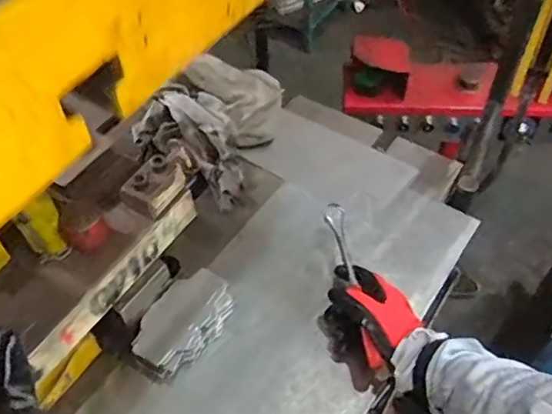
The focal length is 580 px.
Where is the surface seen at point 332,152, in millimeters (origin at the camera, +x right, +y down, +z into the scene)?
(85, -82, 866)

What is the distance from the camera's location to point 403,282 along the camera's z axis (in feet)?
2.380

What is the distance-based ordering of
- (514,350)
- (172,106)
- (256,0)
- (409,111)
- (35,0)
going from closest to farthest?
(35,0), (256,0), (172,106), (409,111), (514,350)

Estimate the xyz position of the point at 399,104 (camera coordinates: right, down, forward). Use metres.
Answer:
(0.276, -0.229, 1.283)

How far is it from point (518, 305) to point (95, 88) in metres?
1.756

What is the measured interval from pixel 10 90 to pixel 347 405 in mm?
504

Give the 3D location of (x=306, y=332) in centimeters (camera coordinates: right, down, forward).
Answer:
(3.5, 14.7, 67.6)

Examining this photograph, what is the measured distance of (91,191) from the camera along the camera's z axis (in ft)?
2.138

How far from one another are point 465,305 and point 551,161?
1.849ft

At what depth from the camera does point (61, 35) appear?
256 mm

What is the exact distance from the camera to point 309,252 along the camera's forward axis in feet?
2.468

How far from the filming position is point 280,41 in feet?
8.690

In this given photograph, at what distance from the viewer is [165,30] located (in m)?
0.312

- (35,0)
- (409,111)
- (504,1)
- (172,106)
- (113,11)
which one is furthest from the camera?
(504,1)

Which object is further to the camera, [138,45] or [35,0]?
[138,45]

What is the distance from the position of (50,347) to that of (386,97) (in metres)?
0.938

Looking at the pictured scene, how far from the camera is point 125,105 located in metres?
0.308

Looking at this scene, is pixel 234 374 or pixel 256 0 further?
pixel 234 374

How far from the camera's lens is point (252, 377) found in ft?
2.117

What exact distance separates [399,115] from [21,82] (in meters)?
1.150

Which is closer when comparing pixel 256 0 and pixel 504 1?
pixel 256 0

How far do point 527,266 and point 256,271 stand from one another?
1.617 meters

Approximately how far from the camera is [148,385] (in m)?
0.645
